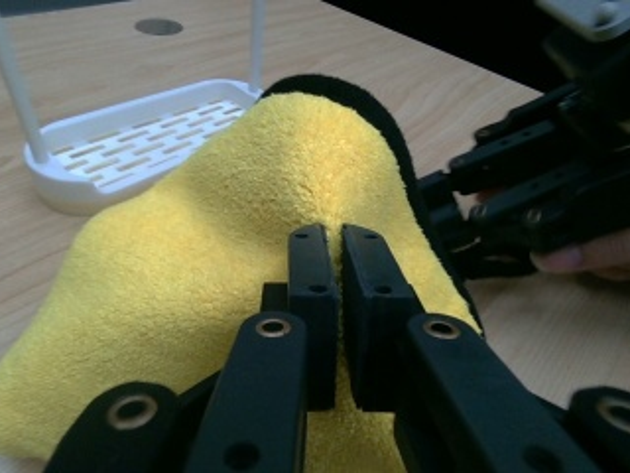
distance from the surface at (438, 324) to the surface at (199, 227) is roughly 84 millimetres
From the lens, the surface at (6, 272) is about 200 millimetres away.
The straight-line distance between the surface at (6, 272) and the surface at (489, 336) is 243 millimetres.
